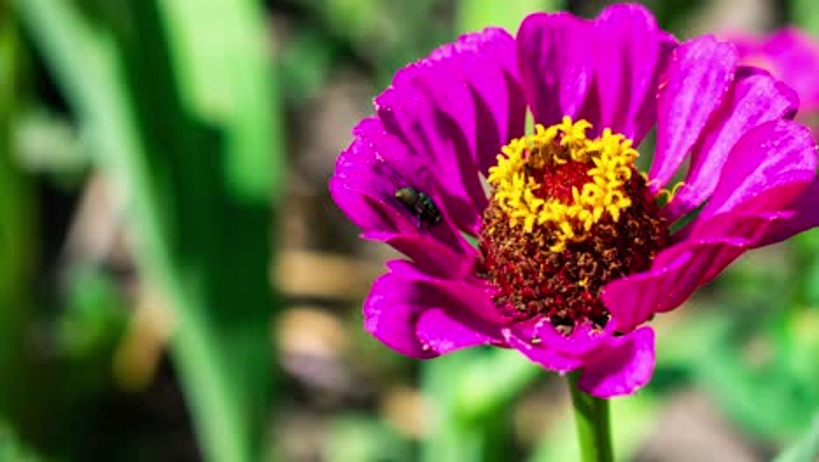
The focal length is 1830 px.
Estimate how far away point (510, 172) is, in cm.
24.0
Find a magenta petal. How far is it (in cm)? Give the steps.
Position in the image: (459, 114)
Edge pixels: (459, 226), (466, 35)
Span in the image = √((466 − 459)² + (226 − 35)²) = 191 px
Physical span ≈ 2.5 cm
Distance from the camera = focal length × physical span ÷ span in the image = 1830 × 2.5 ÷ 191 = 24.0 cm
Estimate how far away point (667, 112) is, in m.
0.240
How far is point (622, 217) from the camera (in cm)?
23.6
